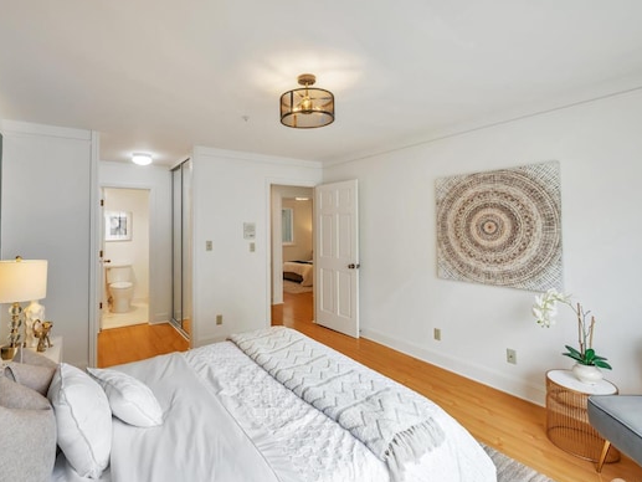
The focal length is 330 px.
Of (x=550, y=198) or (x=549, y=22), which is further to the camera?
(x=550, y=198)

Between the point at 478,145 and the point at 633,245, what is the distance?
4.32 feet

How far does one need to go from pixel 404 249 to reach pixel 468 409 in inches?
65.2

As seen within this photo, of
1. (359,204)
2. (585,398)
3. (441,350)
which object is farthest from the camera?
(359,204)

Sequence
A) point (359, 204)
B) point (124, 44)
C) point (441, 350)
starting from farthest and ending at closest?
point (359, 204) > point (441, 350) > point (124, 44)

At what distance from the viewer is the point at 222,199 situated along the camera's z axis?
388cm

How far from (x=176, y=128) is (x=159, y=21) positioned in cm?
165

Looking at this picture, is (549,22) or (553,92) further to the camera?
(553,92)

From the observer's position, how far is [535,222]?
277cm

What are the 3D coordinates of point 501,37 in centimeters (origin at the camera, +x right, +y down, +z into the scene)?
(94, -107, 182)

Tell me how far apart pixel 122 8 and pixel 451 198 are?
2930 mm

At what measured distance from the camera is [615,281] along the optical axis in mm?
2452

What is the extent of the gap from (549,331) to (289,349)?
205cm

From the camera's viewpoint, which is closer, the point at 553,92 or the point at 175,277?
the point at 553,92

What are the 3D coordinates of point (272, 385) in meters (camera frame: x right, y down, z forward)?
(-0.26, 0.76, 1.75)

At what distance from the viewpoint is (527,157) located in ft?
9.23

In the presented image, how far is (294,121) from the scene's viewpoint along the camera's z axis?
2251 millimetres

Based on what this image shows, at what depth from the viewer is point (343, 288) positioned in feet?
14.5

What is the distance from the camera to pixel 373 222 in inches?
163

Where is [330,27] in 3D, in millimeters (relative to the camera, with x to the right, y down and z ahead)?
(42, -1060, 1639)

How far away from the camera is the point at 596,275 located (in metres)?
2.52

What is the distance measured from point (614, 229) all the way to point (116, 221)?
21.9ft

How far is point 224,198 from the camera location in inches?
153
